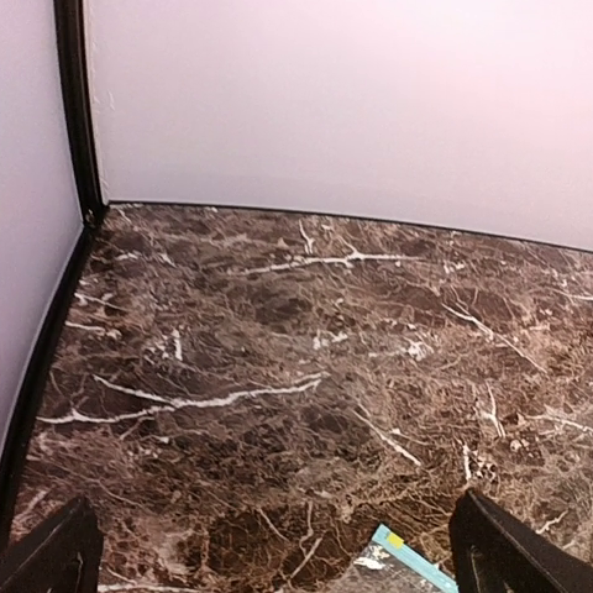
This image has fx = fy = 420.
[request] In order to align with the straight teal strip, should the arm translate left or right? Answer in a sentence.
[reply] In this image, the straight teal strip sits on the gripper's right.
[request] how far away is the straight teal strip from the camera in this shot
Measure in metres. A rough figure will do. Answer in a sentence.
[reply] Looking through the camera, the straight teal strip is about 0.30m away.
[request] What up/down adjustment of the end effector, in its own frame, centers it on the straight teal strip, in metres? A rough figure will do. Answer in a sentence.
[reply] On the wrist cam picture, the straight teal strip is away from where the fingers aim, vertically, by 0.23m down.
